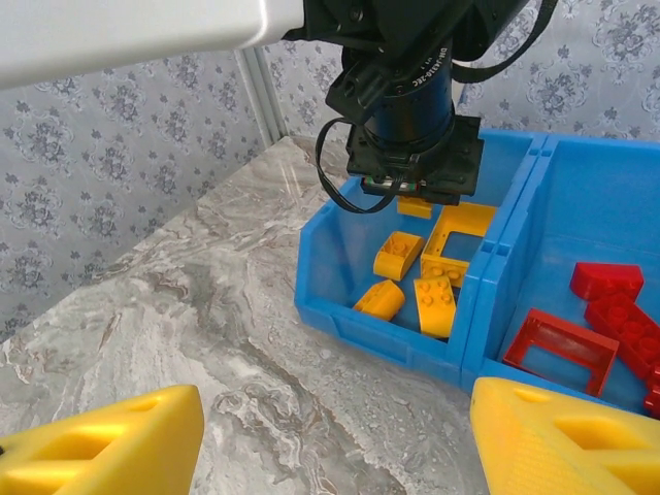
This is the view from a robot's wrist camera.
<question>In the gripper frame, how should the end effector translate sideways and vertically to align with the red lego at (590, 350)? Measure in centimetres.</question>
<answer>right 19.7 centimetres / down 12.8 centimetres</answer>
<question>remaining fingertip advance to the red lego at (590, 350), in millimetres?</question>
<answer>172 millimetres</answer>
